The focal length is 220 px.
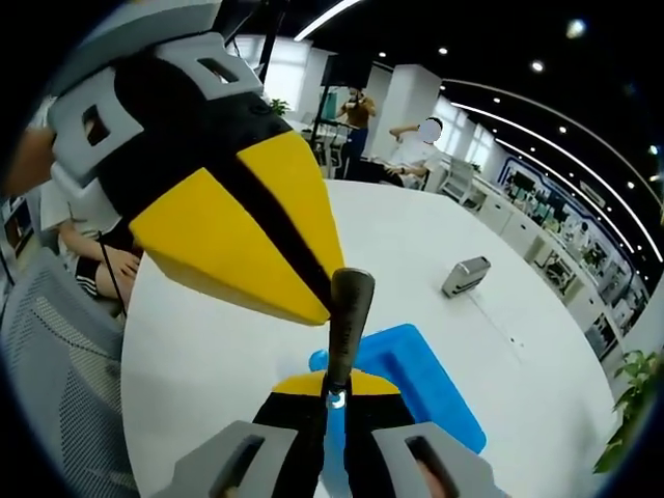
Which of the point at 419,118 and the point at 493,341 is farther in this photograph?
the point at 419,118

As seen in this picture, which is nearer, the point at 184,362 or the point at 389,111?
the point at 184,362

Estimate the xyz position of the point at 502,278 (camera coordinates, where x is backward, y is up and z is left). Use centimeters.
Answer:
(-47.2, -4.0, -46.1)

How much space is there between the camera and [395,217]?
0.567 metres

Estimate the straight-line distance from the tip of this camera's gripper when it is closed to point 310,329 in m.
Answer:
0.133

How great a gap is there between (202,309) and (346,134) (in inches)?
83.68

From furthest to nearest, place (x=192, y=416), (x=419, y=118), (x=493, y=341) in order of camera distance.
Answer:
(x=419, y=118) → (x=493, y=341) → (x=192, y=416)

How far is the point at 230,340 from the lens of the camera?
0.213 metres

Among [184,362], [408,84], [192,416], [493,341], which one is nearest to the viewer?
[192,416]

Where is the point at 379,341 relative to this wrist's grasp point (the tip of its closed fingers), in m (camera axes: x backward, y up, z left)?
(-0.084, -0.017, -0.041)

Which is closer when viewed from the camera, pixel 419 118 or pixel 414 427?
pixel 414 427

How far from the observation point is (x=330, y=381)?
0.297 ft

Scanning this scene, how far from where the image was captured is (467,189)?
2.104 meters

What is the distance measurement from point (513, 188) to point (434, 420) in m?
5.096

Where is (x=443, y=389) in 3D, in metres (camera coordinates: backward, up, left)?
(-0.175, -0.127, -0.109)

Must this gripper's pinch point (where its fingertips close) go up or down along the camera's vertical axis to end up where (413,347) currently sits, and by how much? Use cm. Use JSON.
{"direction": "down", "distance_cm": 2.8}

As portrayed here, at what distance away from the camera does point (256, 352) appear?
0.697ft

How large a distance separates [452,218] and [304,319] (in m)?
0.825

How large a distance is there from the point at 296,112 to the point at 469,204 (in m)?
3.243

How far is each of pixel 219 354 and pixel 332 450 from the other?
15.1 centimetres

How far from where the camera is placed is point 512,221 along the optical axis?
1712 mm

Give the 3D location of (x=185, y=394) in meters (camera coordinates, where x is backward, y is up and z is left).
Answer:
(-0.149, -0.129, 0.147)

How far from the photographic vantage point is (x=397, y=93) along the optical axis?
254.6 cm

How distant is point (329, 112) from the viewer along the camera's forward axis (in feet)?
4.532

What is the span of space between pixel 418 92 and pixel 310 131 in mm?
2148

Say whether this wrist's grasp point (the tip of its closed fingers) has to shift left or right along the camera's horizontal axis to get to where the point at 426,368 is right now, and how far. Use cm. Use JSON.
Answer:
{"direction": "right", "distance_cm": 9.2}

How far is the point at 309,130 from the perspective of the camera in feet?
5.790
